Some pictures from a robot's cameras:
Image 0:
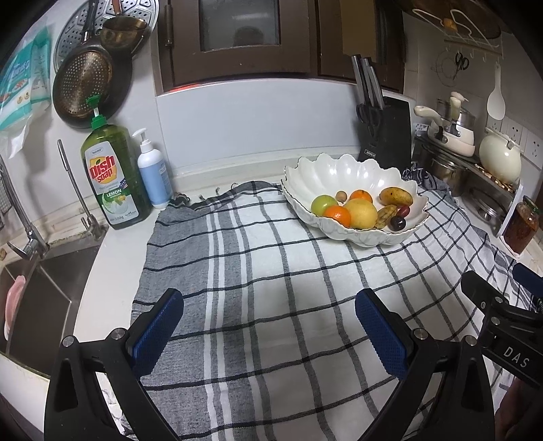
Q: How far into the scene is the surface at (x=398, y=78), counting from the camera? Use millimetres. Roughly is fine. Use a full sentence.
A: Relative to the camera, the surface at (x=398, y=78) sits at a depth of 479 millimeters.
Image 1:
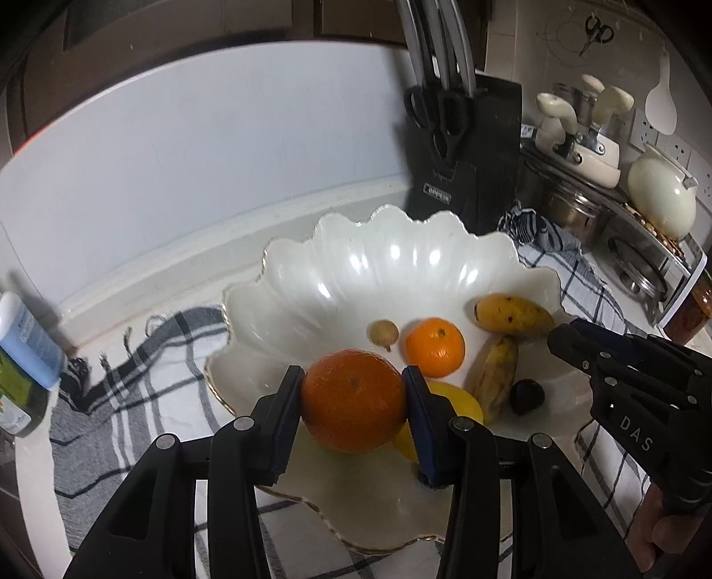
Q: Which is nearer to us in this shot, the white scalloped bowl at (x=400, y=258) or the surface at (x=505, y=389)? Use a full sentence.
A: Measured from the camera, the closer of the white scalloped bowl at (x=400, y=258) and the surface at (x=505, y=389) is the surface at (x=505, y=389).
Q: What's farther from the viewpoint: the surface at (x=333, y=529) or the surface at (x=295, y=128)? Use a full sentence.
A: Of the surface at (x=333, y=529) and the surface at (x=295, y=128), the one sitting further away is the surface at (x=295, y=128).
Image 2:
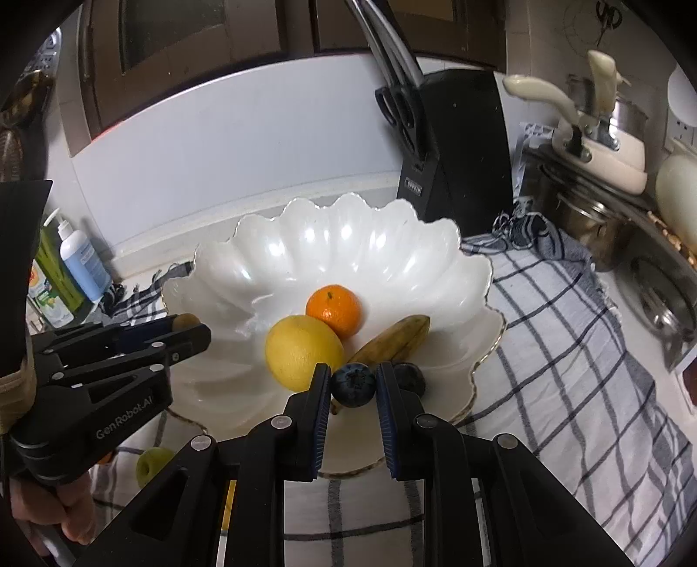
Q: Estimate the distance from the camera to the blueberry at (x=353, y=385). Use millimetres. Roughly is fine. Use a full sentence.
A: The distance between the lens and the blueberry at (x=353, y=385) is 110 millimeters.
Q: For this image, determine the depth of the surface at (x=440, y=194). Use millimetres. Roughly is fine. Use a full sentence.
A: The distance from the camera to the surface at (x=440, y=194) comes out to 286 millimeters.
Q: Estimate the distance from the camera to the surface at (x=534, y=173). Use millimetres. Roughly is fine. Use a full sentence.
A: From where the picture was taken, the surface at (x=534, y=173) is about 332 millimeters away.
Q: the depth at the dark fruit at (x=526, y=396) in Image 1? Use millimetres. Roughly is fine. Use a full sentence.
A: Measured from the camera, the dark fruit at (x=526, y=396) in Image 1 is 167 millimeters away.
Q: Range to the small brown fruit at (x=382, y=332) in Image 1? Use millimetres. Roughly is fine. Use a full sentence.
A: The picture puts the small brown fruit at (x=382, y=332) in Image 1 at a depth of 219 millimeters.
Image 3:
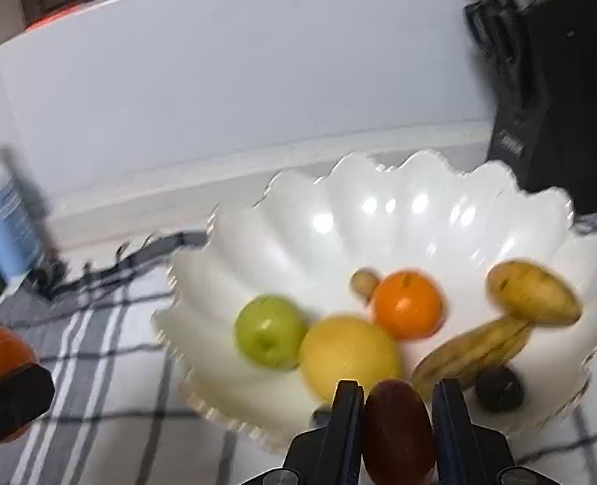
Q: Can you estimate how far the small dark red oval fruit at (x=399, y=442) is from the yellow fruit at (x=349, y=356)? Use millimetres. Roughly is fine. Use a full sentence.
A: The direct distance between the yellow fruit at (x=349, y=356) and the small dark red oval fruit at (x=399, y=442) works out to 138 millimeters.
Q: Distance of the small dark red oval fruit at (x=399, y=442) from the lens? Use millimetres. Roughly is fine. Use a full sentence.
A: The small dark red oval fruit at (x=399, y=442) sits 94 millimeters from the camera.
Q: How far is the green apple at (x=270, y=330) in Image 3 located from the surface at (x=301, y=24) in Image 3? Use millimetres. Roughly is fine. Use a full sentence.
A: The green apple at (x=270, y=330) in Image 3 and the surface at (x=301, y=24) in Image 3 are 288 millimeters apart.
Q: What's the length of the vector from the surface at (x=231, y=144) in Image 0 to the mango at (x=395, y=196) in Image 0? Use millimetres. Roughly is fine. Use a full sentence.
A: In the real scene, the surface at (x=231, y=144) in Image 0 and the mango at (x=395, y=196) in Image 0 are separated by 382 millimeters, point to point.
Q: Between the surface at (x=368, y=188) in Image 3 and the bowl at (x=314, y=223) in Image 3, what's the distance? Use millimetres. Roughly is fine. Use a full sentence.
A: Going straight from the surface at (x=368, y=188) in Image 3 to the bowl at (x=314, y=223) in Image 3 covers 54 millimeters.
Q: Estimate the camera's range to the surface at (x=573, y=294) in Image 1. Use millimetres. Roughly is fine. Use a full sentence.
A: Looking through the camera, the surface at (x=573, y=294) in Image 1 is about 288 millimeters away.
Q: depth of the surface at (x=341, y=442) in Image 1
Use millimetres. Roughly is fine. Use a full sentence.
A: The z-distance from the camera to the surface at (x=341, y=442) in Image 1 is 93 millimeters.
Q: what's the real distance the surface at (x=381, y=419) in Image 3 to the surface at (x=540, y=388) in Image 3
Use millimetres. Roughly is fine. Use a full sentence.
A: The distance from the surface at (x=381, y=419) in Image 3 to the surface at (x=540, y=388) in Image 3 is 166 millimeters.
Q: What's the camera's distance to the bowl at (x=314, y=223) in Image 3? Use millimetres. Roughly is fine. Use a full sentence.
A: The bowl at (x=314, y=223) in Image 3 appears at a camera distance of 382 millimeters.
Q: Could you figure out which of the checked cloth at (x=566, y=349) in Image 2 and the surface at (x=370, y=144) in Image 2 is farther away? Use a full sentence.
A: Comparing the surface at (x=370, y=144) in Image 2 and the checked cloth at (x=566, y=349) in Image 2, the more distant object is the surface at (x=370, y=144) in Image 2.
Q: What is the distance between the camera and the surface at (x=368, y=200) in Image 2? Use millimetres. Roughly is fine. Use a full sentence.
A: Along the camera's viewing axis, the surface at (x=368, y=200) in Image 2 is 388 millimeters out.
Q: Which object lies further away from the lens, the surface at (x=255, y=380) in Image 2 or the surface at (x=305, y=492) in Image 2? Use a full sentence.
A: As for the surface at (x=255, y=380) in Image 2 and the surface at (x=305, y=492) in Image 2, the farther away is the surface at (x=255, y=380) in Image 2.
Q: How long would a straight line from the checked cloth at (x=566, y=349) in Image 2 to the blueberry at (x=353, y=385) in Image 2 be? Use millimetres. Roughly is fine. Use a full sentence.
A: From the checked cloth at (x=566, y=349) in Image 2 to the blueberry at (x=353, y=385) in Image 2 it is 238 millimeters.
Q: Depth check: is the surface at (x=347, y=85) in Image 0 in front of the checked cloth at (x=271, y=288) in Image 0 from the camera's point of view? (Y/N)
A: N
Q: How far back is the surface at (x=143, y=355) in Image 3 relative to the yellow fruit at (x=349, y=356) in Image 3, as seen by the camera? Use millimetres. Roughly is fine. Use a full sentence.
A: Seen from the camera, the surface at (x=143, y=355) in Image 3 lies further off than the yellow fruit at (x=349, y=356) in Image 3 by about 105 millimeters.
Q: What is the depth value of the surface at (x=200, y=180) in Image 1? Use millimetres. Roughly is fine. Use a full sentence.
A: In camera coordinates, the surface at (x=200, y=180) in Image 1 has a depth of 227 millimeters.
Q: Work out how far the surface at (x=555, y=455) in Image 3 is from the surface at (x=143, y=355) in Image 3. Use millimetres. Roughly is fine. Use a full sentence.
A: In the real scene, the surface at (x=555, y=455) in Image 3 and the surface at (x=143, y=355) in Image 3 are separated by 295 millimeters, point to point.
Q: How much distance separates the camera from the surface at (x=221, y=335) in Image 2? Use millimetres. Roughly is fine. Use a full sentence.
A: In camera coordinates, the surface at (x=221, y=335) in Image 2 has a depth of 234 millimeters.
